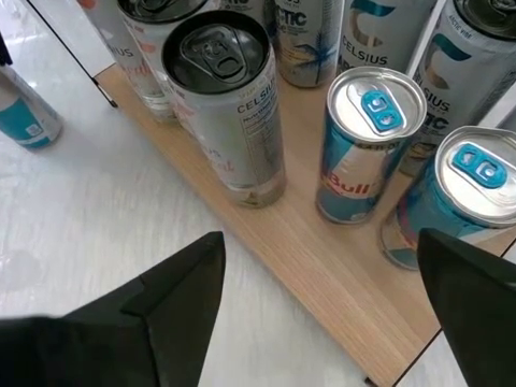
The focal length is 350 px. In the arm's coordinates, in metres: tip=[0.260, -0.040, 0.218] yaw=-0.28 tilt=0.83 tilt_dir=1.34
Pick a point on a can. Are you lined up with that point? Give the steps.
Can: pixel (376, 98)
Where the gripper would land if lowered straight down: (313, 325)
Error right in the picture ≈ 0.035 m
Error up in the picture ≈ 0.096 m
Picture right, in the arm's axes = (cos(yaw), sin(yaw)) = (cos(-0.28), sin(-0.28)) = (0.961, -0.276)
Picture up, in the arm's axes = (-sin(yaw), cos(yaw)) = (0.276, 0.961)
Move = error right · picture right + error up · picture up = 0.035 · (0.961, -0.276) + 0.096 · (0.276, 0.961) = (0.060, 0.083) m
New position = tip + move = (0.260, -0.040) + (0.060, 0.083) = (0.320, 0.043) m
Distance to move = √(0.060² + 0.083²) = 0.102 m
Lined up (within 0.02 m)? 0.102 ≥ 0.02, so no
